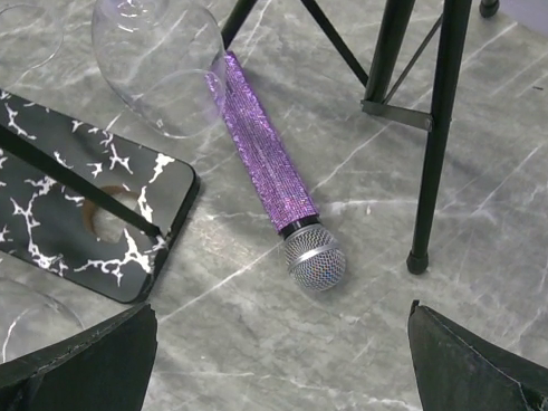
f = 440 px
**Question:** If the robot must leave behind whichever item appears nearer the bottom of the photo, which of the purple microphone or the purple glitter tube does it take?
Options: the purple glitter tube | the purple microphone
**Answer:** the purple glitter tube

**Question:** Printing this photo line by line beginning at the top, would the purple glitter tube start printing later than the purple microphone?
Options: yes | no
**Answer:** no

